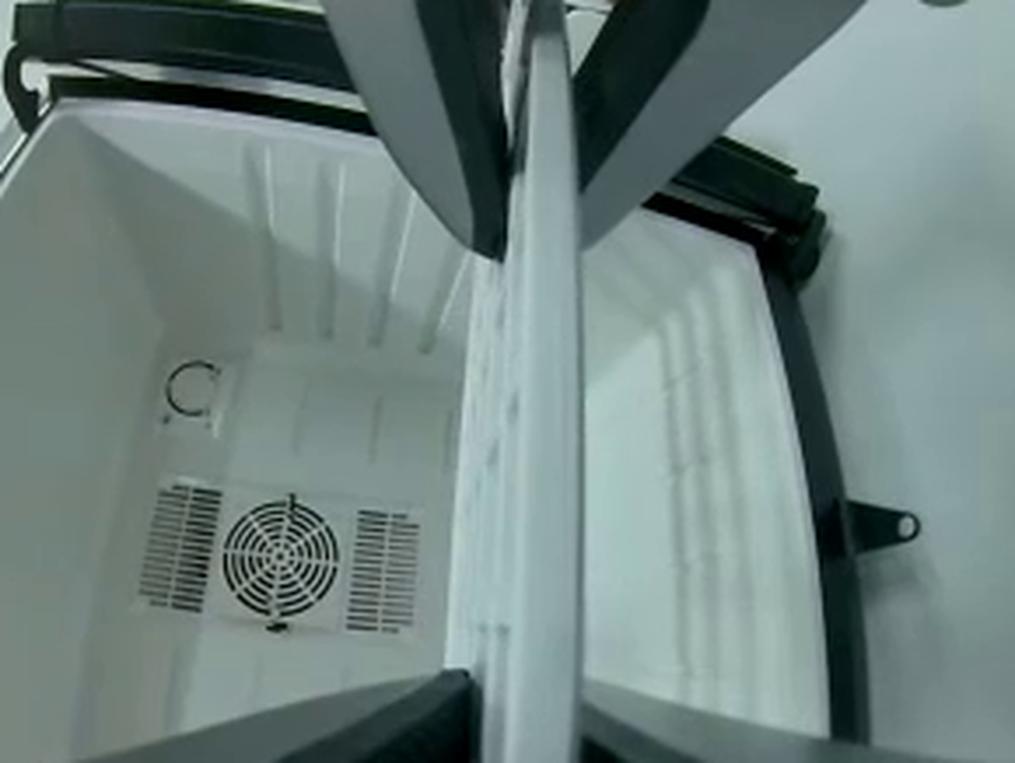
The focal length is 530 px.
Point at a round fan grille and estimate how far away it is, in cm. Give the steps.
Location: (278, 554)
Edge pixels: (239, 600), (321, 518)
Size in the image = √((321 - 239)² + (600 - 518)²) = 116 px
Physical size ≈ 8.6 cm
Depth = focal length · physical size / size in the image = 530 · 8.6 / 116 = 39.3 cm
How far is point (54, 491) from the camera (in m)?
0.272
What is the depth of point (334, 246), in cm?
33.4
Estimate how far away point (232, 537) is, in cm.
37.0
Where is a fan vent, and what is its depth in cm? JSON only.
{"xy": [176, 561], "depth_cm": 35.2}
